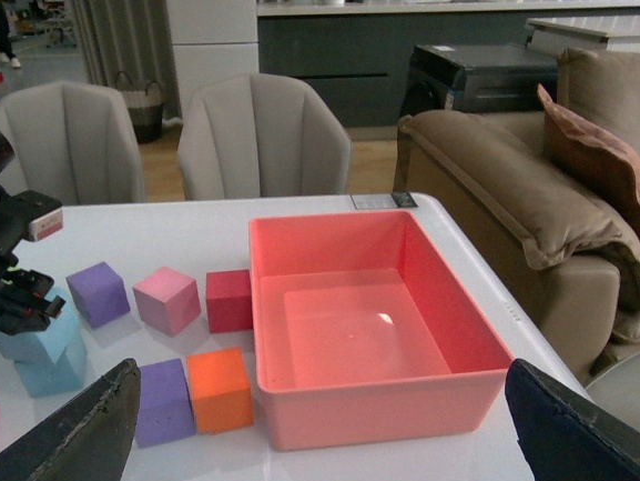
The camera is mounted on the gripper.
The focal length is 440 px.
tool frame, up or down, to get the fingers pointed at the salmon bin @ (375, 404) Down
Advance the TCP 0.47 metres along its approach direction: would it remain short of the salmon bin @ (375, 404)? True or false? False
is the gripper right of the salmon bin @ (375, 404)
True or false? False
